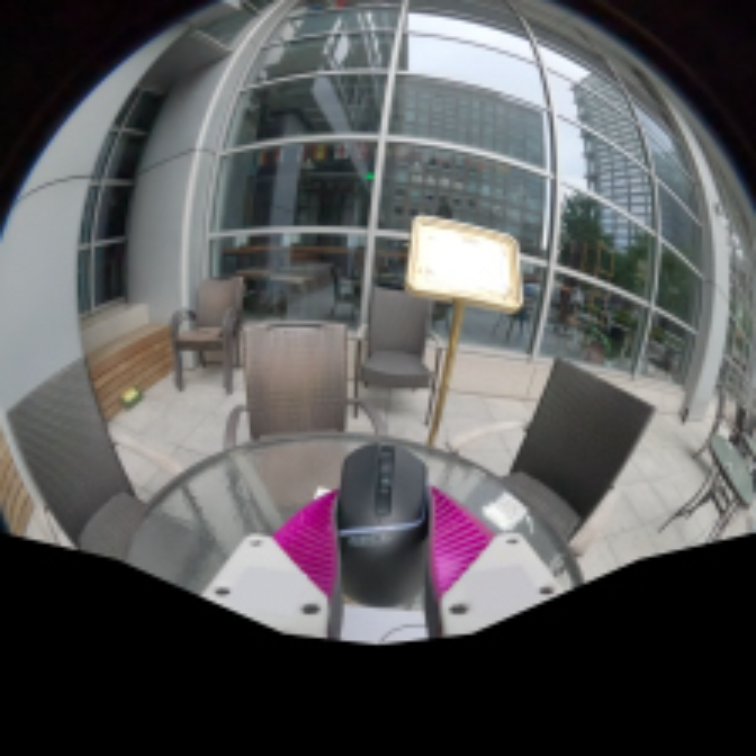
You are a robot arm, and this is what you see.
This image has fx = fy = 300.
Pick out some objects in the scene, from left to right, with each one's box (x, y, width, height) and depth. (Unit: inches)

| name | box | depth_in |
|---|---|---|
| yellow box | [122, 388, 20, 20] | 75.1 |
| brown wicker chair | [172, 277, 71, 115] | 101.4 |
| brown wicker chair | [226, 321, 159, 128] | 52.3 |
| brown wicker chair | [354, 287, 88, 138] | 97.6 |
| gold sign stand | [405, 216, 118, 230] | 38.1 |
| brown wicker chair | [449, 358, 206, 199] | 36.5 |
| green tree | [560, 196, 54, 60] | 86.7 |

